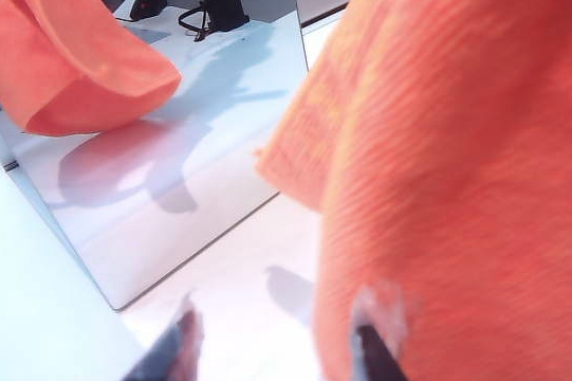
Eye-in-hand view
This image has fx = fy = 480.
Prompt: Estimate the left/right move needed to align the gripper with the cloth seen at (x=65, y=69).
Response: left 0.115m

Prompt: How far forward along the gripper's pointing direction does the cloth seen at (x=65, y=69) sit relative to the gripper's fingertips?
Response: 0.153m

